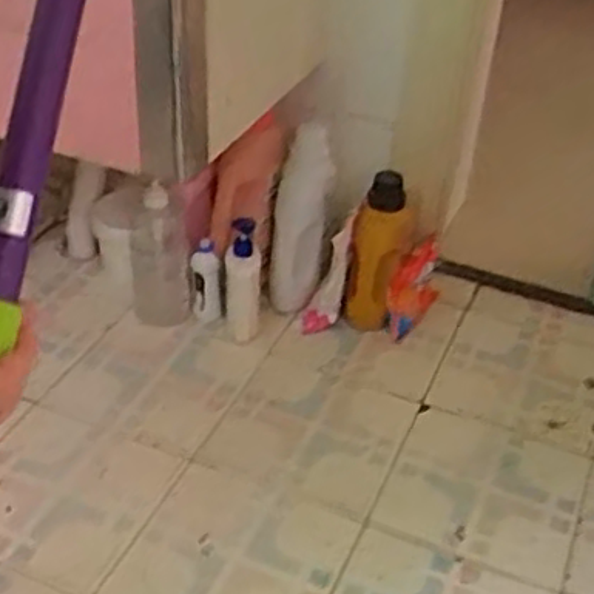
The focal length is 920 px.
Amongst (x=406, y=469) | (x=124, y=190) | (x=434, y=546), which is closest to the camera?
(x=434, y=546)

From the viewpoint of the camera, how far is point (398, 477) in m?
1.143

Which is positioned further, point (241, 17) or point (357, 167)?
point (357, 167)

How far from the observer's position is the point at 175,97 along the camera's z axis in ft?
3.355

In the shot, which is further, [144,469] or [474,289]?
[474,289]

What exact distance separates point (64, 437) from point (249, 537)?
0.985 feet

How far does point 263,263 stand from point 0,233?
0.917 meters

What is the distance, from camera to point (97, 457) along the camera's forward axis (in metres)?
1.157

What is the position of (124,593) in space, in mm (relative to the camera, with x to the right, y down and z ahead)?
(-193, 331, 1013)

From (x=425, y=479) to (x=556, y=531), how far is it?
6.78 inches

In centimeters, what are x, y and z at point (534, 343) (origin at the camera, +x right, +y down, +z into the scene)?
(34.1, 6.7, 132.1)

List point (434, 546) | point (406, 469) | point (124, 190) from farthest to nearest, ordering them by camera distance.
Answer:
point (124, 190) > point (406, 469) > point (434, 546)

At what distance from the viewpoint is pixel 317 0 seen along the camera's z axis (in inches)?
50.05

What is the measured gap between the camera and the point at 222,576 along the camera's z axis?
1021mm

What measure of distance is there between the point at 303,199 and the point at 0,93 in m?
0.482

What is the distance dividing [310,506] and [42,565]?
32.4 cm

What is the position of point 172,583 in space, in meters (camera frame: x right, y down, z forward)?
(-0.140, 0.321, 1.016)

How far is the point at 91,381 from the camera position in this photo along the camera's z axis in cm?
141.7

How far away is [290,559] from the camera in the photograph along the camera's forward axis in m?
1.046

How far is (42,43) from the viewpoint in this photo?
0.487 m

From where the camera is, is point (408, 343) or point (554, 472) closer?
point (554, 472)

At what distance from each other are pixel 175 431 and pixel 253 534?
0.632 ft

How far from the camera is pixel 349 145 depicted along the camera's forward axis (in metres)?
1.390
